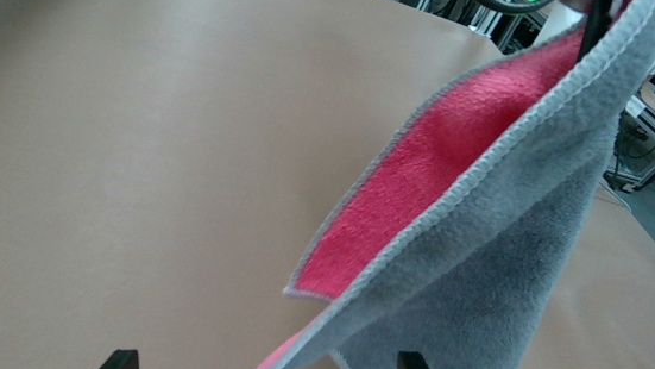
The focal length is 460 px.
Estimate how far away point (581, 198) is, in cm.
21.2
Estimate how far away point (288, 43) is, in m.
0.954
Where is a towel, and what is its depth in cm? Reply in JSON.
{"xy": [439, 257], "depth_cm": 19.7}
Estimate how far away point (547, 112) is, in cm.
17.3
